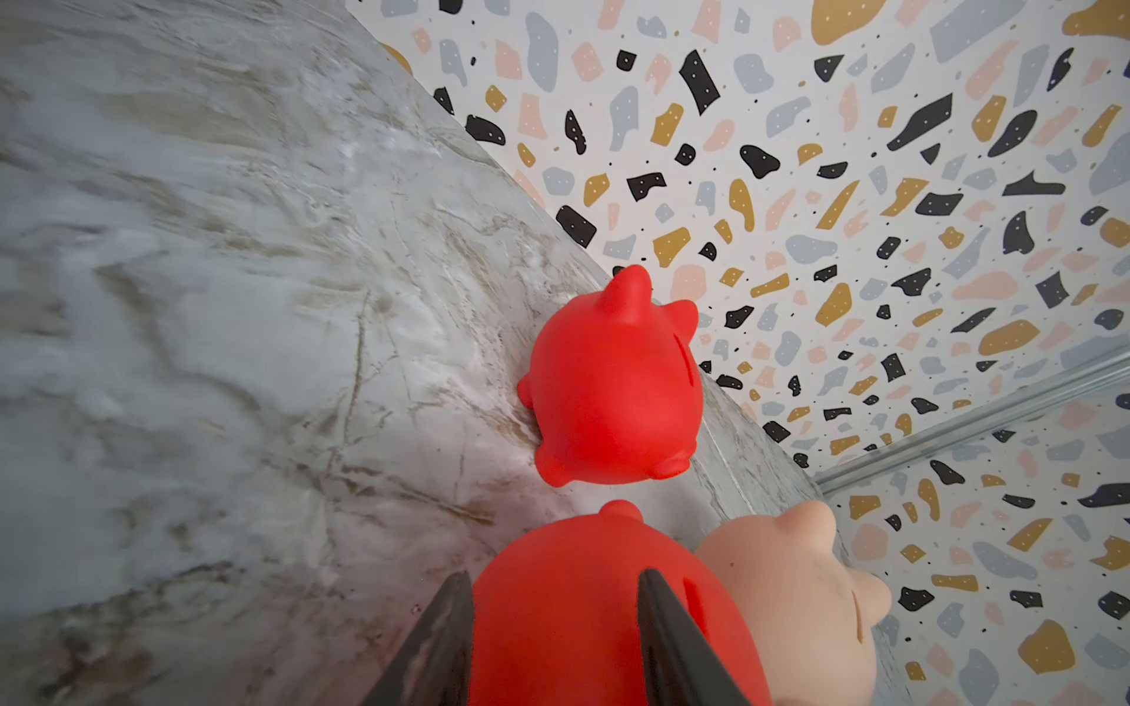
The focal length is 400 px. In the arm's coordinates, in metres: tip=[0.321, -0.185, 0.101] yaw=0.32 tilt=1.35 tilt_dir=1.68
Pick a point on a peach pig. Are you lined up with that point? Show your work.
Peach pig: pixel (807, 598)
Spot straight below the gripper: (546, 596)
Error right in the image ≈ 0.185 m
Error up in the image ≈ 0.038 m
Image right, in the arm's axes = (cos(yaw), sin(yaw)) = (cos(0.32), sin(0.32)) = (0.949, 0.315)
Image up, in the arm's axes = (-sin(yaw), cos(yaw)) = (-0.315, 0.949)
Move = error right × image right + error up × image up = 0.185 × (0.949, 0.315) + 0.038 × (-0.315, 0.949) = (0.164, 0.094) m
New position = tip + move = (0.321, -0.185) + (0.164, 0.094) = (0.485, -0.091) m
Distance to move = √(0.164² + 0.094²) = 0.189 m
Lined up (within 0.02 m)? 0.189 ≥ 0.02, so no
